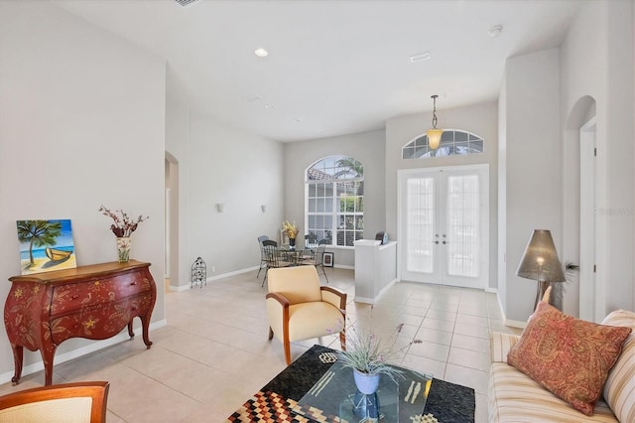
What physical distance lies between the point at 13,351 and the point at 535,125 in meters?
6.12

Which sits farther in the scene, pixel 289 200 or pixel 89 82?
pixel 289 200

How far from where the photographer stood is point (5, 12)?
101 inches

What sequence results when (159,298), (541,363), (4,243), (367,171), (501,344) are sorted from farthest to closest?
(367,171) → (159,298) → (4,243) → (501,344) → (541,363)

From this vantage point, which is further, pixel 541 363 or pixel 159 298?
pixel 159 298

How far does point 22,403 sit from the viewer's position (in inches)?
48.5

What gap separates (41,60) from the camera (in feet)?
9.17

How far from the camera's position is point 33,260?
105 inches

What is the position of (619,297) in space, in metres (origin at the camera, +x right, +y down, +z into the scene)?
(2.39, 0.68, 2.28)

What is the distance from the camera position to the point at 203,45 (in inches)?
138

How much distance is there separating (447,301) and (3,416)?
16.8ft

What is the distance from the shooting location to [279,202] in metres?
8.51

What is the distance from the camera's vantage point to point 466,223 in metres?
5.68

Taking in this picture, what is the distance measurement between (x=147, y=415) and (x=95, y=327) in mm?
1079

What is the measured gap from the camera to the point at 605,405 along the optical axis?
1.60 m

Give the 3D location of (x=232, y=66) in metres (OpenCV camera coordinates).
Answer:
(-1.18, -2.03, 4.02)

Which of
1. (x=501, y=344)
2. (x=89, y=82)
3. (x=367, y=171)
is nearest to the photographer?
(x=501, y=344)

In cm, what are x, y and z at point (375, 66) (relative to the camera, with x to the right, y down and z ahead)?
(81, -202, 400)

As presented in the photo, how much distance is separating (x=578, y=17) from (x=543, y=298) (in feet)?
9.46

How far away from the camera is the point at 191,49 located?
3.60 m

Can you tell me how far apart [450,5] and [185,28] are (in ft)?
9.19

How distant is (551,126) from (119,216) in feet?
17.8

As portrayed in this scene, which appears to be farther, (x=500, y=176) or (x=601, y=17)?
(x=500, y=176)
